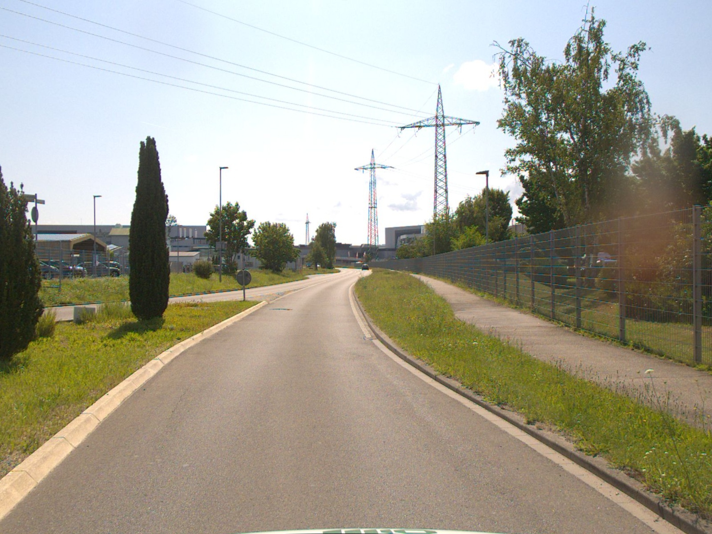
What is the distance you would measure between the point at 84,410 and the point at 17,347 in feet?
10.1

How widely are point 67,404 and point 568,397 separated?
17.0ft

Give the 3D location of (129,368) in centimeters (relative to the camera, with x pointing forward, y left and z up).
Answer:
(1053, 334, -142)

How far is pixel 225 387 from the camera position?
9113 millimetres

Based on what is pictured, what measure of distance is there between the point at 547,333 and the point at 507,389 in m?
6.95

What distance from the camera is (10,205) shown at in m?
10.0

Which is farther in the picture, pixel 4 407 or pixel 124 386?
pixel 124 386

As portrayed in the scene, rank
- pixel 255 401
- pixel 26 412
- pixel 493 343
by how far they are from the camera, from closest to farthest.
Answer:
1. pixel 26 412
2. pixel 255 401
3. pixel 493 343

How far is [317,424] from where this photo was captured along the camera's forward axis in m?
7.10

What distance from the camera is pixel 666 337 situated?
40.6 feet

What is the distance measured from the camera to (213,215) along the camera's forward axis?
66142 millimetres

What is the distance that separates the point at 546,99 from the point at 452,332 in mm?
12498

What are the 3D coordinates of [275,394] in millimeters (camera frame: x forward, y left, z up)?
(8652, 972, -1469)

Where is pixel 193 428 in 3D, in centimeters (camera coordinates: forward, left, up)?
(688, 156, -148)

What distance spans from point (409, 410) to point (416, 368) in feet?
10.5

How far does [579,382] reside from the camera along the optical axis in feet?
27.2

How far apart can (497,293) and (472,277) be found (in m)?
8.53

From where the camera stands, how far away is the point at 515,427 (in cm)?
682

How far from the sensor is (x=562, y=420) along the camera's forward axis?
21.9 feet

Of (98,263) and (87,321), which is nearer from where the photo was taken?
(87,321)

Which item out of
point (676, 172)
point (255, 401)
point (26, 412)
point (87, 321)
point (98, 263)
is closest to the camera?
point (26, 412)

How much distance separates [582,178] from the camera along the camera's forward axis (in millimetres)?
23693
